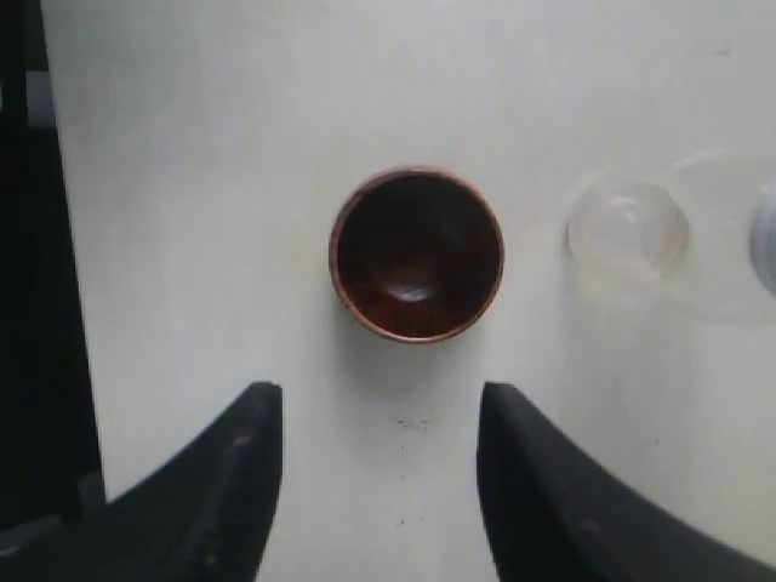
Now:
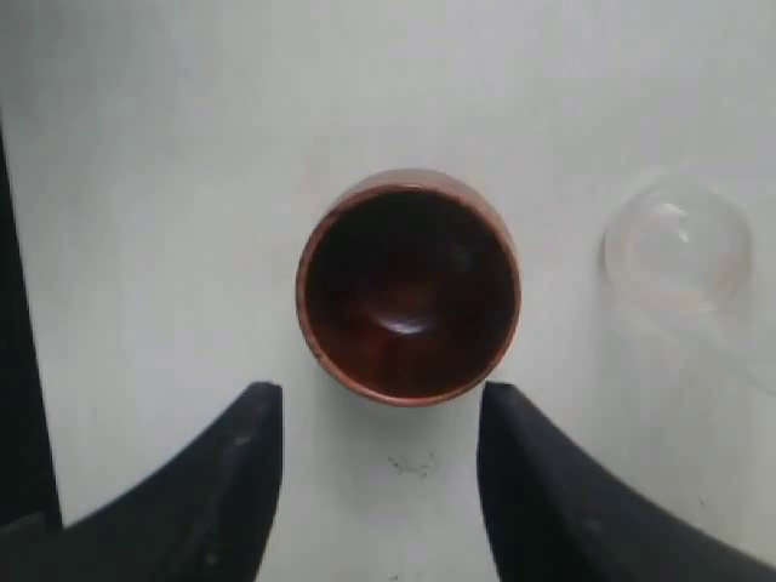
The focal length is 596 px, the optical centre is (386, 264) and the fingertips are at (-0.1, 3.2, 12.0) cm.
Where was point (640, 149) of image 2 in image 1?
[592, 151]
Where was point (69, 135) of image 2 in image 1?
[122, 151]
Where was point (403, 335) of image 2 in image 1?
[410, 302]
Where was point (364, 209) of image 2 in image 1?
[383, 190]
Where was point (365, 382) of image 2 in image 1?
[384, 326]
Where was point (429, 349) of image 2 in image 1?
[431, 309]
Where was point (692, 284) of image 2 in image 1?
[641, 256]
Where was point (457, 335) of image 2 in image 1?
[451, 297]
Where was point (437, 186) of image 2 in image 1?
[438, 170]
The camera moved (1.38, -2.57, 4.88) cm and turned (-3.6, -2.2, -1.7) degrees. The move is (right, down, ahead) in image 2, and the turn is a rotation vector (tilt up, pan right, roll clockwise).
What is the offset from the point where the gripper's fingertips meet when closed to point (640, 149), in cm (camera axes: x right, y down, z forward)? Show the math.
In image 1: (592, 151)
Lens distortion: small
Corrected for the turn = (592, 151) rotated by (3.6, 2.2, 1.7) degrees = (625, 116)
Disparity in y = 116 - 149 = -33 px
Pixels from centre = 116 - 264 = -148 px
Depth = (focal length * move down - pixels from centre * move ahead) / disparity = (596 * (-2.57) - (-148) * 4.88) / (-33) = (-1531.72 - (-722.24)) / (-33) = -809.48 / (-33) = 24.5 cm
Right of the camera = (x - centre x) * depth / focal length = (640 - 386) * 24.5 / 596 = 10.4 cm
Down from the camera = (y - centre y) * depth / focal length = (149 - 264) * 24.5 / 596 = -4.7 cm
Offset = (right, down, depth) - fingertips = (10.4, -4.7, 24.5) - (-0.1, 3.2, 12.0) = (10.5, -7.9, 12.5) cm
Between the fingers? no
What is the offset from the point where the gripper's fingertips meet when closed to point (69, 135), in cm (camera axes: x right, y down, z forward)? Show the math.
In image 1: (122, 151)
Lens distortion: small
Corrected for the turn = (122, 151) rotated by (3.6, 2.2, 1.7) degrees = (149, 106)
Disparity in x = 149 - 69 = 80 px
Pixels from centre = 149 - 386 = -237 px
Depth = (focal length * move right - pixels from centre * move ahead) / disparity = (596 * 1.38 - (-237) * 4.88) / 80 = (822.48 - (-1156.56)) / 80 = 1979.04 / 80 = 24.7 cm
Right of the camera: about -12.9 cm
Down from the camera: about -5.3 cm
Offset = (right, down, depth) - fingertips = (-12.9, -5.3, 24.7) - (-0.1, 3.2, 12.0) = (-12.8, -8.5, 12.7) cm
Between the fingers? no
